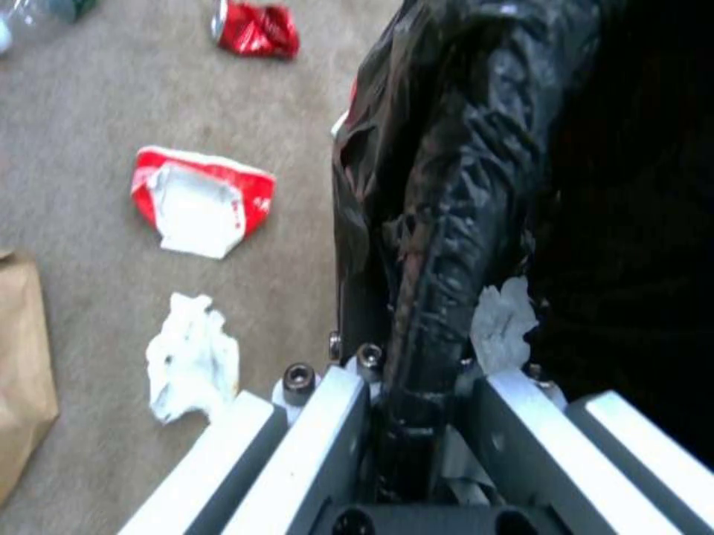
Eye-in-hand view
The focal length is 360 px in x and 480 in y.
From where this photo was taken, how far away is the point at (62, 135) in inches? 16.6 inches
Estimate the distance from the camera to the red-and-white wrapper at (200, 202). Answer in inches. 16.2 inches
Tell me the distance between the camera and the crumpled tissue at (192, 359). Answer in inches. 14.6 inches
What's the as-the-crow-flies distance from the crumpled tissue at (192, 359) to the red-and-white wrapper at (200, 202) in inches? 5.2 inches
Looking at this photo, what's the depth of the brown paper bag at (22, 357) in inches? 12.3 inches
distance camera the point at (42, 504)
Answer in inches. 11.9 inches
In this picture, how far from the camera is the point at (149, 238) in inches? 16.2 inches
